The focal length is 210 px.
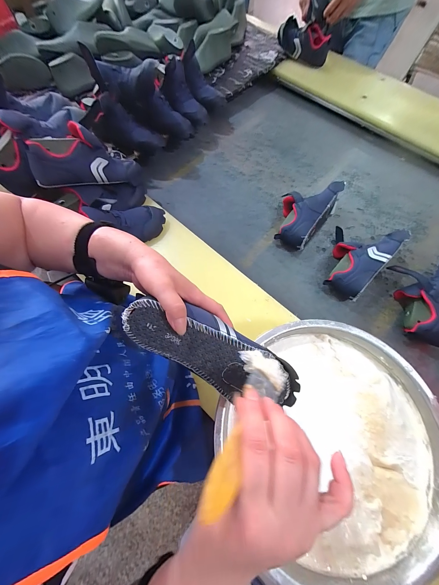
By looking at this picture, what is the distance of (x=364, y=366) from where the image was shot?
366 millimetres

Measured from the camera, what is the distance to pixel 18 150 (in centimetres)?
40.4

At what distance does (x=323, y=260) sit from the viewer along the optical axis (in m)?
0.573

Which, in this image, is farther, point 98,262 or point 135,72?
point 135,72

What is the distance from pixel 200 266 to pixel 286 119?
0.705 metres

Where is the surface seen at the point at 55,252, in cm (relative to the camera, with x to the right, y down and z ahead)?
(-22.5, -5.5, 29.0)

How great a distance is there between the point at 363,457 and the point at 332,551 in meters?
0.123

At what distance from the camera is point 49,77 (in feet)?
2.338

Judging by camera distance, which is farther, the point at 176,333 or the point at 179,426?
the point at 179,426

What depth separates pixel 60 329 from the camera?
19.3 cm

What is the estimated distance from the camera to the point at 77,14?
680 millimetres

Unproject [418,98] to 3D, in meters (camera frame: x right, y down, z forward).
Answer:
(0.693, -0.676, 0.735)

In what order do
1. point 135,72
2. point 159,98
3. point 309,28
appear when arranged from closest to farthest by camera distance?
point 135,72 < point 159,98 < point 309,28

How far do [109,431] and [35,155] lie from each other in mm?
490

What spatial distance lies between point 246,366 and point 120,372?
159 mm

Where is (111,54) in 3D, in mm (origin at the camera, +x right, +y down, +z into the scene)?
(-322, -709, 629)

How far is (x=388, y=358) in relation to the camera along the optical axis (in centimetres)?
35.1

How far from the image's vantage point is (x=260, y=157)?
702 mm

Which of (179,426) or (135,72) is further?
(135,72)

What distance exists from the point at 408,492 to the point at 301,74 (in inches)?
48.22

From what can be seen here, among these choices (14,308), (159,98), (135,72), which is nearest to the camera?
(14,308)

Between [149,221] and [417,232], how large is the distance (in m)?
0.749

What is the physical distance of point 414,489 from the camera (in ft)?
1.014
